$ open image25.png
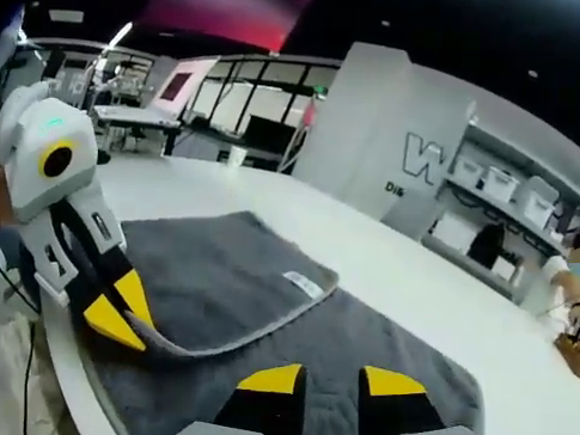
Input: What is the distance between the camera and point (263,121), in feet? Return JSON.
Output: {"answer_ft": 12.2}
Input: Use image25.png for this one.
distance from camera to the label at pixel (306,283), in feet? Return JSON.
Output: {"answer_ft": 1.1}
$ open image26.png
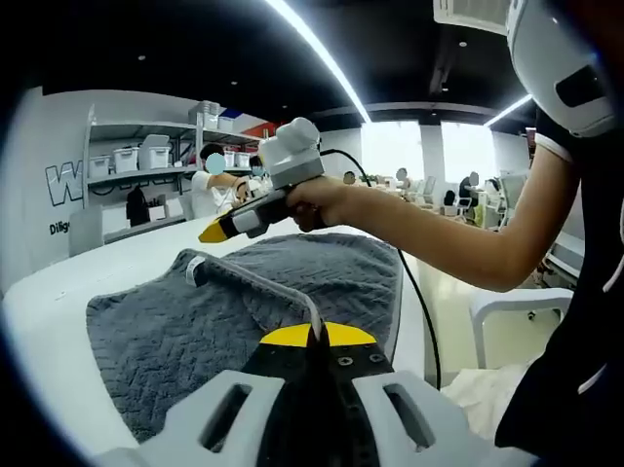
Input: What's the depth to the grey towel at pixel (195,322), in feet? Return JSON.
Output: {"answer_ft": 0.6}
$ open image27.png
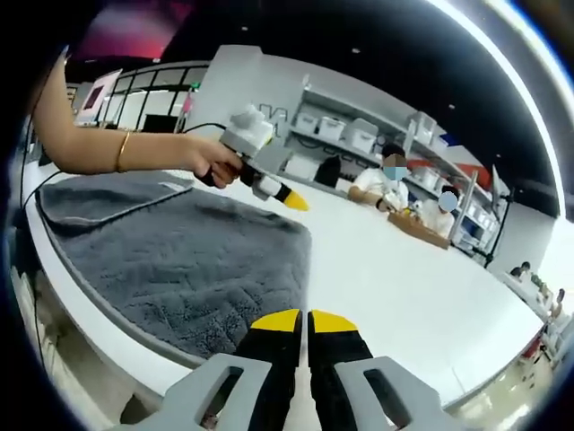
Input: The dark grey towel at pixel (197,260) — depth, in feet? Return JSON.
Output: {"answer_ft": 0.5}
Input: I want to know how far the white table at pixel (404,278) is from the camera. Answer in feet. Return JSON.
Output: {"answer_ft": 1.0}
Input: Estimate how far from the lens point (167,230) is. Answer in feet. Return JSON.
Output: {"answer_ft": 0.6}
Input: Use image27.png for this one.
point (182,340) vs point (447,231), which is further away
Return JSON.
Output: {"answer": "point (447,231)"}
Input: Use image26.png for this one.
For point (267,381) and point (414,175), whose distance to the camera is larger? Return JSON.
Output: {"answer": "point (414,175)"}
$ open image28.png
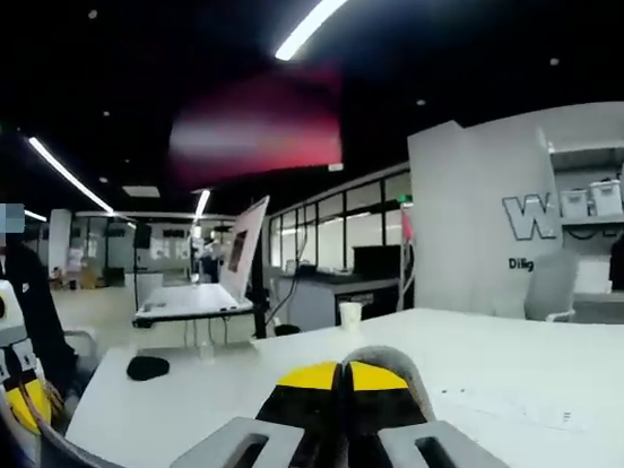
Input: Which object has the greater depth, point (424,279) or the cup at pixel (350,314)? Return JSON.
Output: {"answer": "point (424,279)"}
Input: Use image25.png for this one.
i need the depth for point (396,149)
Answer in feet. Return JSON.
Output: {"answer_ft": 8.8}
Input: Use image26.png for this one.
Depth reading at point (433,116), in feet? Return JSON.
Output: {"answer_ft": 14.2}
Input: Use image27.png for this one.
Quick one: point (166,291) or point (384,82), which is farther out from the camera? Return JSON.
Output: {"answer": "point (384,82)"}
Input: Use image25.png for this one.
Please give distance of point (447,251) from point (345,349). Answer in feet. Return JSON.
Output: {"answer_ft": 6.8}
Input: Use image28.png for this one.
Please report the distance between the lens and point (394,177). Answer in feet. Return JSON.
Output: {"answer_ft": 12.3}
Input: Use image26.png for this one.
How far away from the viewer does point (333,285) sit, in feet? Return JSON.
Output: {"answer_ft": 0.8}
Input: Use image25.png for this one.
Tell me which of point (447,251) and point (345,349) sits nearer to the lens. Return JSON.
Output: {"answer": "point (345,349)"}
